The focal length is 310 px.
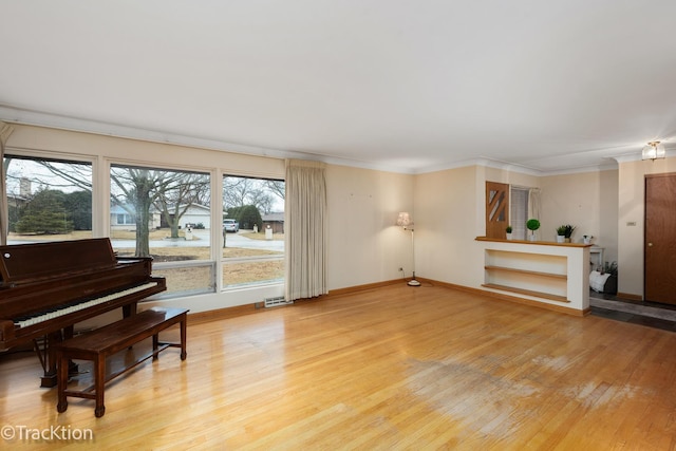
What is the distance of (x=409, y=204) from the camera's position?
6746 millimetres

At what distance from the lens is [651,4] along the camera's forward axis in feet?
5.23

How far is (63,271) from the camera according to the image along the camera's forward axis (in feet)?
8.69

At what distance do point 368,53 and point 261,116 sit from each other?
167 cm

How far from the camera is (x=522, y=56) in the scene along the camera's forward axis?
2.11 m

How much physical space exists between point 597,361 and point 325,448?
2870mm

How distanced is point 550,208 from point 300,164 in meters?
6.02

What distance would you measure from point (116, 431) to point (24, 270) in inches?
58.0

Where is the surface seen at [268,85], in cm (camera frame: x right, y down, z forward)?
(-58, -119, 258)

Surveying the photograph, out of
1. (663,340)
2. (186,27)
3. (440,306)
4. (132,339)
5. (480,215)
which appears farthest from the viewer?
(480,215)

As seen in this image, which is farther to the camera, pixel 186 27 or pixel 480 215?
pixel 480 215

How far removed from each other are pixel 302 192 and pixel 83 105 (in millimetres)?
2902

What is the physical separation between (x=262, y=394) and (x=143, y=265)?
6.62 feet

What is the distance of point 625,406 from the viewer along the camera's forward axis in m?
2.29

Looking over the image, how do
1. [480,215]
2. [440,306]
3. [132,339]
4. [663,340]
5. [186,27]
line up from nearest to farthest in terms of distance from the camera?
[186,27] < [132,339] < [663,340] < [440,306] < [480,215]

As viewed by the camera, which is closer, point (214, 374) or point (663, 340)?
point (214, 374)

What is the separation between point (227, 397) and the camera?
2.40m

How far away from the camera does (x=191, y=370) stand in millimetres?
2832

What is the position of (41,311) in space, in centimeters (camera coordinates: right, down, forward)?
(-221, 64, 228)

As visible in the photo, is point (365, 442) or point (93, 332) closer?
point (365, 442)

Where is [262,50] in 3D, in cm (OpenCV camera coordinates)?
(-51, -118, 205)

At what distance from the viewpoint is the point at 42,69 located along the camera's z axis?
2.33 m

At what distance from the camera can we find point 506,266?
5.66 meters
